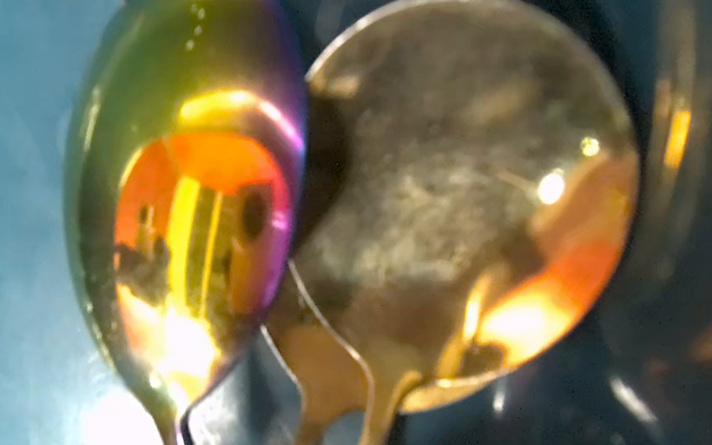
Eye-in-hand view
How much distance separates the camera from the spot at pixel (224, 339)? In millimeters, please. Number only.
74
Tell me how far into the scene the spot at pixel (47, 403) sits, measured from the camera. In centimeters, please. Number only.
10
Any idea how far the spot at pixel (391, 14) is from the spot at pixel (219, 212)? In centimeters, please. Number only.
3
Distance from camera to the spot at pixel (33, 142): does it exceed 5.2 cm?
yes
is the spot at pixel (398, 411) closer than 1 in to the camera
no
